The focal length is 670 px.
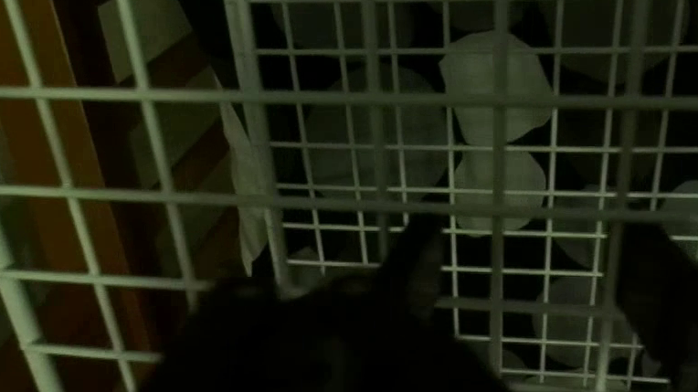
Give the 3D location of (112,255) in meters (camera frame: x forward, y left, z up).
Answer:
(0.496, 0.168, -0.042)

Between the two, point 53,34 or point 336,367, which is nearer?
point 336,367

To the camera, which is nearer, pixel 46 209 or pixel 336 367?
pixel 336 367

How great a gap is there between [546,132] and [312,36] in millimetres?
195

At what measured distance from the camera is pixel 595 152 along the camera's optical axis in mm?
468

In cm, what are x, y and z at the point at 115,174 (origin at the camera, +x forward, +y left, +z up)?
(47.2, 15.9, 1.5)

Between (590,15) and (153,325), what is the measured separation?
40.0cm

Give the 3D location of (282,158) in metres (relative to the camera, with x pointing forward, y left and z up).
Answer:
(0.559, 0.054, 0.031)

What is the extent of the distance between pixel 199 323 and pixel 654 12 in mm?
432

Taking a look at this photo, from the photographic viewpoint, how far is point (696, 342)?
12.8 cm

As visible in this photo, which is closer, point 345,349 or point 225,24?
point 345,349

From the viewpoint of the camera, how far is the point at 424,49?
483mm

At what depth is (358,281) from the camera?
125mm

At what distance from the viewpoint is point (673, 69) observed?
449 millimetres

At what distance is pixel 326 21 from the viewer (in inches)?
19.60

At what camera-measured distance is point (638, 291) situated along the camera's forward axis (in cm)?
15.9

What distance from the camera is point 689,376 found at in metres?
0.133

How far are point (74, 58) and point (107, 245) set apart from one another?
13.3 cm

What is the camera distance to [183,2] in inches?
20.33

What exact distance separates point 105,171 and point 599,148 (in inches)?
13.55

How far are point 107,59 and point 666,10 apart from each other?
39.3 cm
